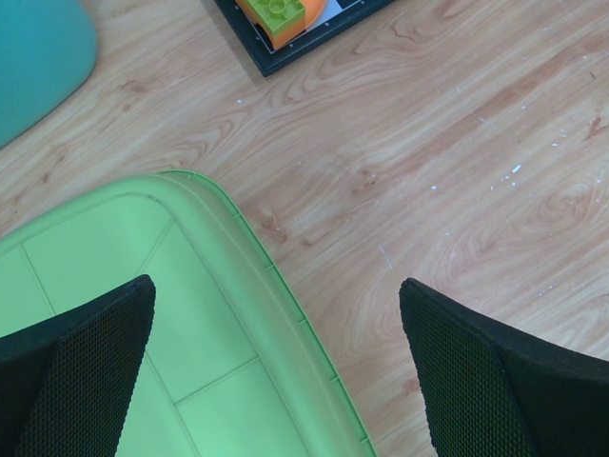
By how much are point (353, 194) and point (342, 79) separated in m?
0.10

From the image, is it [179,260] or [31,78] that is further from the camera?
[31,78]

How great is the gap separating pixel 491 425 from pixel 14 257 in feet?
0.97

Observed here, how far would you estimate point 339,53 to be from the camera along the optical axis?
36.7cm

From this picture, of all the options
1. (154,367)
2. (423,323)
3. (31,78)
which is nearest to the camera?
(423,323)

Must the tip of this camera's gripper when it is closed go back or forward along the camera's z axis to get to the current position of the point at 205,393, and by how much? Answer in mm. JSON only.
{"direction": "forward", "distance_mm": 106}

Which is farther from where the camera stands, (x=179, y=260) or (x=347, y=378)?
(x=347, y=378)

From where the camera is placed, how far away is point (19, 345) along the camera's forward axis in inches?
3.13

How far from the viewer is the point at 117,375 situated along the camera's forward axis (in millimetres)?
112

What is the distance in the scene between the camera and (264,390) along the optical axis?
0.25 m

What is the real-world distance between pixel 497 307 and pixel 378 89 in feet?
0.68

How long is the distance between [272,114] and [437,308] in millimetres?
280

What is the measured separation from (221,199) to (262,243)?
5.1 cm

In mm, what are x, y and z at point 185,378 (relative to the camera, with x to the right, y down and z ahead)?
(-76, 96, 257)

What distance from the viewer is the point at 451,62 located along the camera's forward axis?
14.37 inches

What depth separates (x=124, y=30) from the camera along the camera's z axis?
370mm

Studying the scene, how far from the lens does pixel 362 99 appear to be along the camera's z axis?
0.36m

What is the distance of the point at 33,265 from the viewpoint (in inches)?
10.46

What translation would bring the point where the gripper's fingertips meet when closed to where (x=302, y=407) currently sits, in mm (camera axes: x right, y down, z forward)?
(9, 91, 106)

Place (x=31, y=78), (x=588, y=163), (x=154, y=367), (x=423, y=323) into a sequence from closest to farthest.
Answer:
(x=423, y=323) < (x=154, y=367) < (x=31, y=78) < (x=588, y=163)

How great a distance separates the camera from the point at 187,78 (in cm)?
36.4

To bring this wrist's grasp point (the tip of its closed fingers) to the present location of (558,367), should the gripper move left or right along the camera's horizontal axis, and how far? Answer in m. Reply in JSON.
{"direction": "right", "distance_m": 0.054}

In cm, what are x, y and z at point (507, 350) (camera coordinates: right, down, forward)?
(4.0, 2.4, 8.4)

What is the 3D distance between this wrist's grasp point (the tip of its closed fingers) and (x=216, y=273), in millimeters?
124

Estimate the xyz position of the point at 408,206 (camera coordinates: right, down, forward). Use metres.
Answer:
(0.086, -0.019, 0.349)

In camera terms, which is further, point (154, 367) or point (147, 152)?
point (147, 152)

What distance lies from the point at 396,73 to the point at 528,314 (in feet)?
0.75
